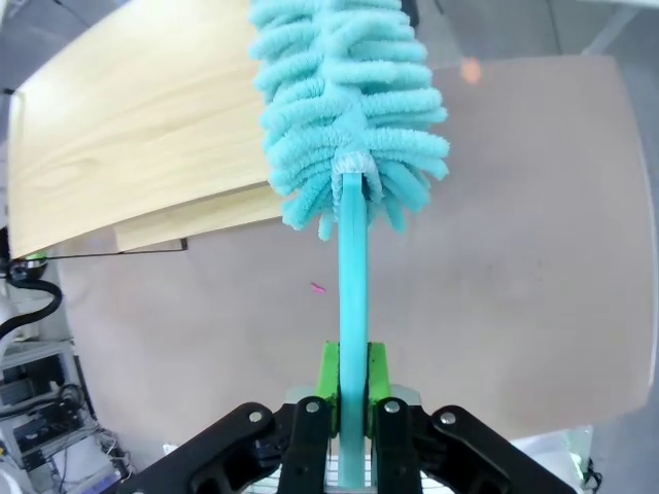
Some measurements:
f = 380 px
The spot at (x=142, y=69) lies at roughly 0.263 m from the camera.
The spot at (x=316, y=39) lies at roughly 0.129 m from the camera.
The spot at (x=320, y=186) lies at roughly 0.135 m from the camera.
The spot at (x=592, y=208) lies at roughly 0.420 m from the camera.
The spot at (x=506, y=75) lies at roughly 0.450 m from the camera.
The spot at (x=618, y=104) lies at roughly 0.385 m from the camera.
